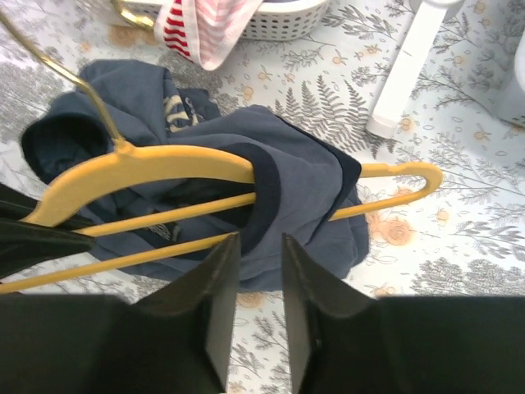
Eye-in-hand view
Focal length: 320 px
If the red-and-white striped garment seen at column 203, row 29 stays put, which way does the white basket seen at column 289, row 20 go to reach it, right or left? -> Left.
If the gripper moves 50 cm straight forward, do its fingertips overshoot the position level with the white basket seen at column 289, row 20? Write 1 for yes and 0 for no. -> 1
